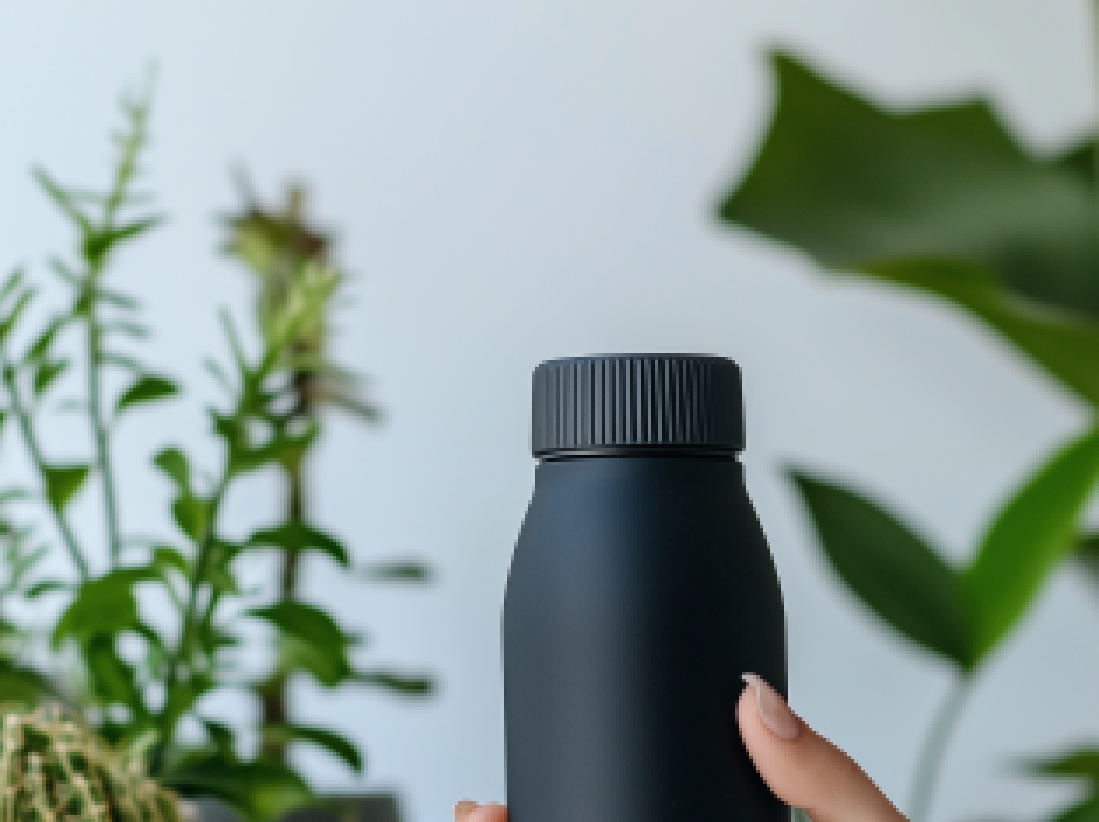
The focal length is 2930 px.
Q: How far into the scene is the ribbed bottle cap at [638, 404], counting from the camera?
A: 70.4 cm
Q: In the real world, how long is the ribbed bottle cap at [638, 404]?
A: 4.9 cm
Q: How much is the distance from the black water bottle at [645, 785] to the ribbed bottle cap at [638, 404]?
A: 9.1 cm
